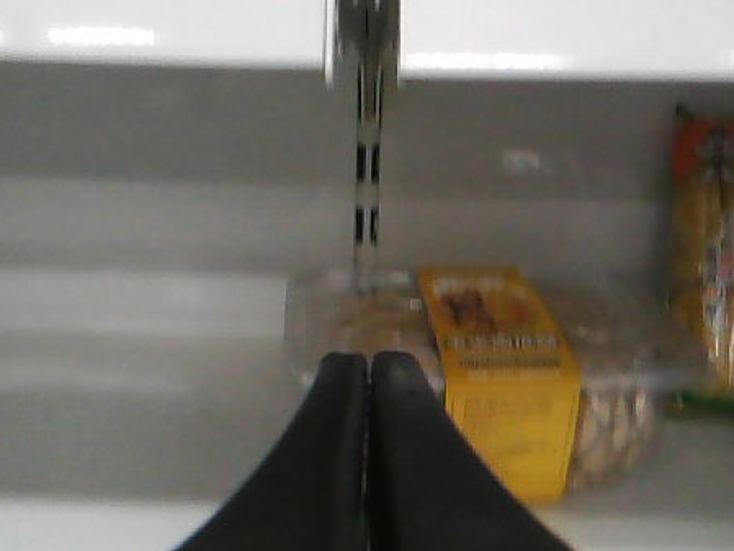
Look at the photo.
Q1. Does the yellow-labelled pack at <502, 381> sit beyond the 1000 mm mark from the camera?
A1. No

Q2. What's the depth of the surface at <211, 193> in this frame, in mm?
A2. 622

Q3. whats closer to the camera the surface at <4, 548> or the surface at <308, 7>
A3. surface at <308, 7>

